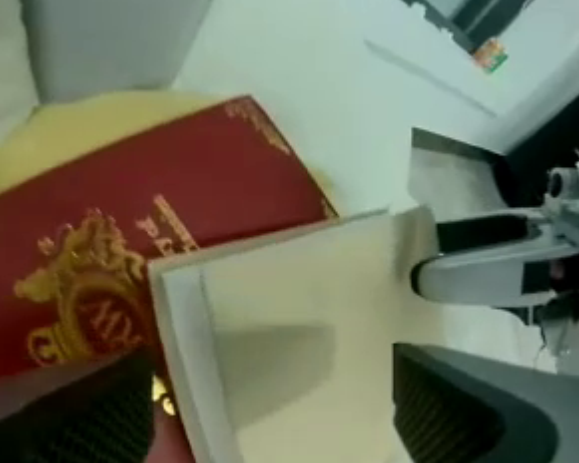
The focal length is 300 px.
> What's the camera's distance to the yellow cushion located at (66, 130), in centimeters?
19.3 cm or so.
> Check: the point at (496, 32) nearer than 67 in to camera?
Yes
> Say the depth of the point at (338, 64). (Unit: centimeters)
I'd estimate 32.4 cm.
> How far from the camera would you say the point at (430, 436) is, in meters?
Approximately 0.094 m.
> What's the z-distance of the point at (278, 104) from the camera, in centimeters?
Its depth is about 31.0 cm.
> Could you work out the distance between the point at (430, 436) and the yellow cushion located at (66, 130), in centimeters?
It's about 29.1 cm.
